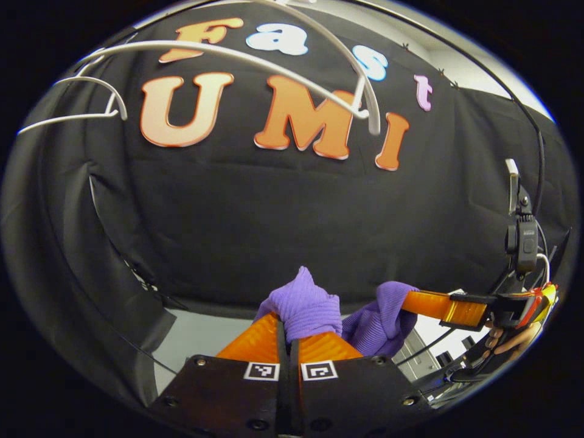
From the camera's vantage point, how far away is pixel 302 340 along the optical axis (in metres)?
0.087

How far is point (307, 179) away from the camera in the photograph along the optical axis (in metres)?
0.669

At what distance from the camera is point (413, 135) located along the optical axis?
67.7 centimetres

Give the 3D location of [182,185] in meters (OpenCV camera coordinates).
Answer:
(-0.379, -0.135, 0.588)

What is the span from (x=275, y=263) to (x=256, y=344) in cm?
74.4

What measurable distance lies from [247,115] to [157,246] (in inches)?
26.39

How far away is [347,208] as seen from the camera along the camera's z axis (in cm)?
76.4

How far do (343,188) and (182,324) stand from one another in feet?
3.416

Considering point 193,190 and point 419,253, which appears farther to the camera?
point 419,253

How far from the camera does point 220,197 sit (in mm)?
637

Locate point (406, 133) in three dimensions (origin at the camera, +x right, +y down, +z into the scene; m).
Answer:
(0.502, -0.428, 0.669)

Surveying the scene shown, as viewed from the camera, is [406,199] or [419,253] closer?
[406,199]

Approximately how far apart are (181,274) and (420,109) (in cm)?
140.6

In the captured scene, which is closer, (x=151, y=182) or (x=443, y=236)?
(x=151, y=182)

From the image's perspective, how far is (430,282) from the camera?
4.062ft

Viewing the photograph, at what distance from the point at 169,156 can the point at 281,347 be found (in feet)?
2.243

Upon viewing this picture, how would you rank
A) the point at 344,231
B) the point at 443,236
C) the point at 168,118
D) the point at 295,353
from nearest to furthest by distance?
the point at 295,353 < the point at 168,118 < the point at 344,231 < the point at 443,236

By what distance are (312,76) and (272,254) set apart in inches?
31.14

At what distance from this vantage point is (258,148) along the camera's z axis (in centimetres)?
58.2

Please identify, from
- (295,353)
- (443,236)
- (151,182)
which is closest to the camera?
(295,353)

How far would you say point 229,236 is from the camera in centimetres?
71.3

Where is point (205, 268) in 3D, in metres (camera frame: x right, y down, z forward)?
(-0.374, 0.244, 0.761)

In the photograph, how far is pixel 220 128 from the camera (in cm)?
52.2
